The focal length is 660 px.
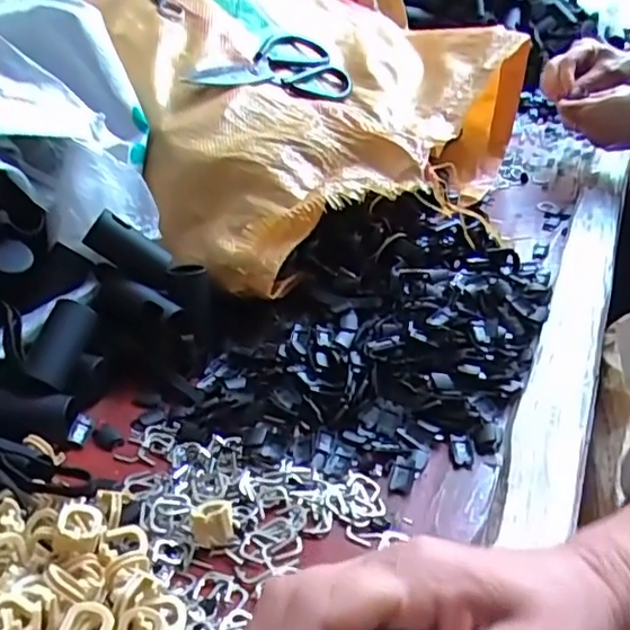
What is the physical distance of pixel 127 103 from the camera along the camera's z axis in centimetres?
53.8

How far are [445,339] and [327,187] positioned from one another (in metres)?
0.161

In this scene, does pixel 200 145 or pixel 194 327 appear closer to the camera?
pixel 194 327

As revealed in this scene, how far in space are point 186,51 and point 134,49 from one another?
0.162 feet

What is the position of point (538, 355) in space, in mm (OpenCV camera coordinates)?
(163, 30, 482)

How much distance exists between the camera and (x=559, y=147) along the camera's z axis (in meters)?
0.895

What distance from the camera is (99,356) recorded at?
0.470 meters

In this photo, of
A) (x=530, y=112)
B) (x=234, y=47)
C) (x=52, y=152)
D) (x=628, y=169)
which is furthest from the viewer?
(x=530, y=112)

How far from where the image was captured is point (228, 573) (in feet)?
1.136

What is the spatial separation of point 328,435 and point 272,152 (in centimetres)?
25.7

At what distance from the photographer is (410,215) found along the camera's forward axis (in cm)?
56.5

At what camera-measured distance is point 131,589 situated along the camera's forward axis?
1.018 feet

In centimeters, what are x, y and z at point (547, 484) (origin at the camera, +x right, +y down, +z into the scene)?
(13.2, 9.6, 37.5)

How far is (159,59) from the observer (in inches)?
24.20

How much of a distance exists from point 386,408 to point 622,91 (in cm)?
51.5

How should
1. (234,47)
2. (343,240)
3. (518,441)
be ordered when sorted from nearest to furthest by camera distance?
(518,441) < (343,240) < (234,47)

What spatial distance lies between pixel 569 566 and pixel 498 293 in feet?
1.102

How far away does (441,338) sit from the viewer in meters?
0.475

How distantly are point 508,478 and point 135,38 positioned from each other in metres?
0.522

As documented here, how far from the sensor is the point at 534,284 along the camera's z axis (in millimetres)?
571

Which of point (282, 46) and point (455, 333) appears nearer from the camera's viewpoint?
point (455, 333)

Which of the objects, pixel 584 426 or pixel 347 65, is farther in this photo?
pixel 347 65

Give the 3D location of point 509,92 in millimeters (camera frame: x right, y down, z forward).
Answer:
(255, -290, 866)
